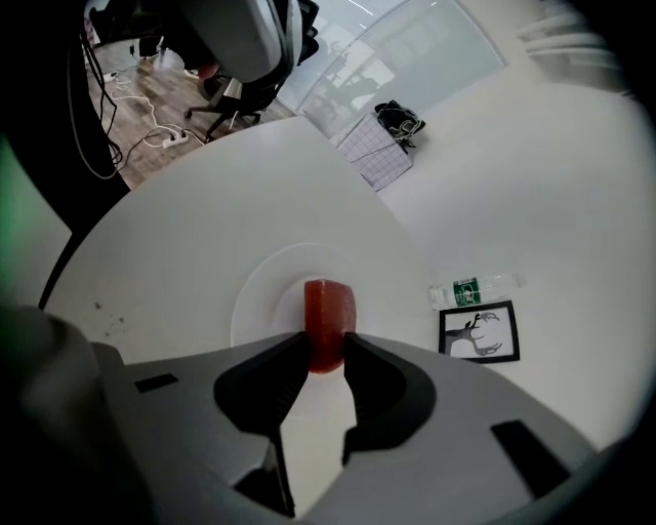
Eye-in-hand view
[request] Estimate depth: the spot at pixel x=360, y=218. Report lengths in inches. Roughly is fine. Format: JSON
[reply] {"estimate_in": 9}
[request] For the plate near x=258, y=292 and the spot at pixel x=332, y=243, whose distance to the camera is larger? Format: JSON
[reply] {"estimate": "spot at pixel x=332, y=243"}
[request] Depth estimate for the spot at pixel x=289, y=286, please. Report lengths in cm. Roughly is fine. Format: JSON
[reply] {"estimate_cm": 13}
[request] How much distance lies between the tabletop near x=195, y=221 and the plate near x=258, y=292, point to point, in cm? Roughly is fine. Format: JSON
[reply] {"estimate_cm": 7}
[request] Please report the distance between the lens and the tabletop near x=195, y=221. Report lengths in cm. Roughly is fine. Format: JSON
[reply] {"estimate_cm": 9}
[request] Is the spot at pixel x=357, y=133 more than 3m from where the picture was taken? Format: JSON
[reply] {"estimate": false}
